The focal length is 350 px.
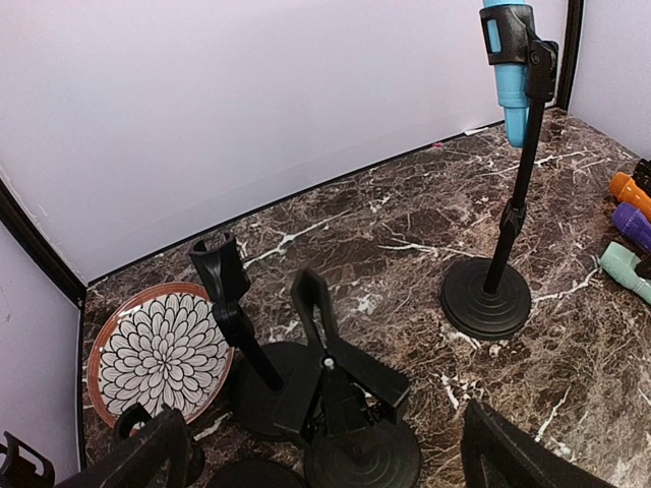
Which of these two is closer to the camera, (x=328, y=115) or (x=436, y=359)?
(x=436, y=359)

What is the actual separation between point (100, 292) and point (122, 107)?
11.73 inches

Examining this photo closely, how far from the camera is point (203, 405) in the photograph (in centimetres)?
31.5

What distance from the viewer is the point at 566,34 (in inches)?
23.28

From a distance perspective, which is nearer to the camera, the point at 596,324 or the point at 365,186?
the point at 596,324

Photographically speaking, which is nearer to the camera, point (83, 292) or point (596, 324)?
point (596, 324)

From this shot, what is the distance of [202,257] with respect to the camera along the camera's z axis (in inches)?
9.39

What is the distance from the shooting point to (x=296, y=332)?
1.296 ft

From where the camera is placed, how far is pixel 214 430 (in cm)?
32.3

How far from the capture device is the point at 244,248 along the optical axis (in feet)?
1.665

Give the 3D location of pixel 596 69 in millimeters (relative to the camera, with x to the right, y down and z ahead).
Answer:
(680, -428, 582)

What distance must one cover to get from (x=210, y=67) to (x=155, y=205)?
0.233 metres

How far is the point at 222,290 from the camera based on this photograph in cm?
23.8

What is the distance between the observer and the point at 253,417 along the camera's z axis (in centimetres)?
31.5

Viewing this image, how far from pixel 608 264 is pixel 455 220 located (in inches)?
9.24

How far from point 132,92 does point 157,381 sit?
375 mm

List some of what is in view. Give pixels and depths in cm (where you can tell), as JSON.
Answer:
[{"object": "empty clip", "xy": [341, 351]}, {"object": "patterned plate", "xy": [163, 351], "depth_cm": 39.2}]

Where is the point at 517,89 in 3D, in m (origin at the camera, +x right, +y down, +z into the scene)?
(0.149, -0.116, 0.213)
